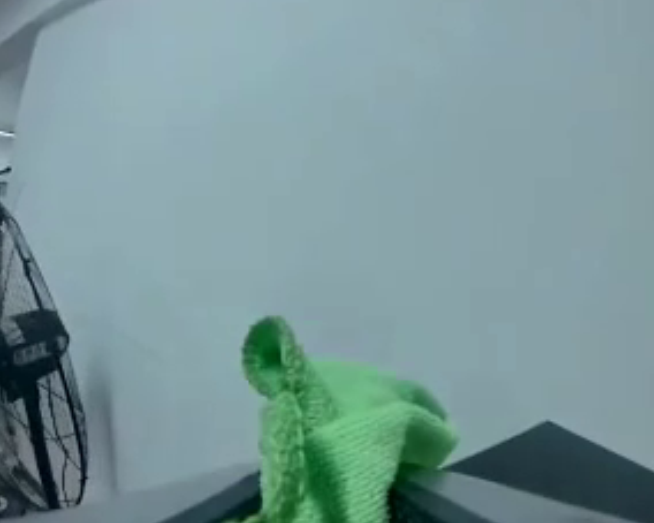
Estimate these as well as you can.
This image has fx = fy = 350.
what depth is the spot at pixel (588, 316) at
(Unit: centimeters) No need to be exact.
47 centimeters
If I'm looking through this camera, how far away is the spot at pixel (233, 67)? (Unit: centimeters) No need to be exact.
71 centimeters
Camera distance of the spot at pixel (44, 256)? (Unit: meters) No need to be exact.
0.97 meters
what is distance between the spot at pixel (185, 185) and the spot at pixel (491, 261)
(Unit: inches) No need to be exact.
25 inches
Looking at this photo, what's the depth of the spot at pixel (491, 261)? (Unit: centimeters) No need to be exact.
52 centimeters
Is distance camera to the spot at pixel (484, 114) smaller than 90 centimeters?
yes
